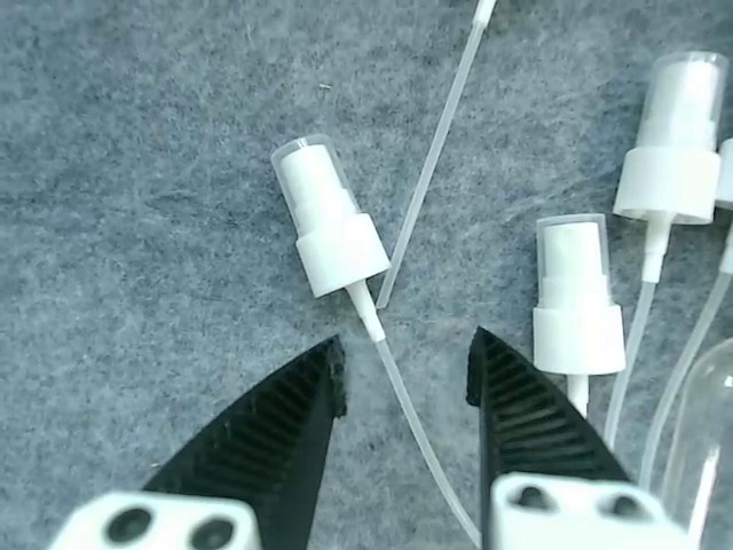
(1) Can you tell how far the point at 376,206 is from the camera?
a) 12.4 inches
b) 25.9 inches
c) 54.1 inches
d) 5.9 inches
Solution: d)
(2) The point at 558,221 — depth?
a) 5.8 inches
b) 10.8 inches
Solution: a)
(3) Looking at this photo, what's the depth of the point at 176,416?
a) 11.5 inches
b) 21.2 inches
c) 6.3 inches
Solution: c)
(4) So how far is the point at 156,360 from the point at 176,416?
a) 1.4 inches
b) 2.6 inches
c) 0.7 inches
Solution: c)
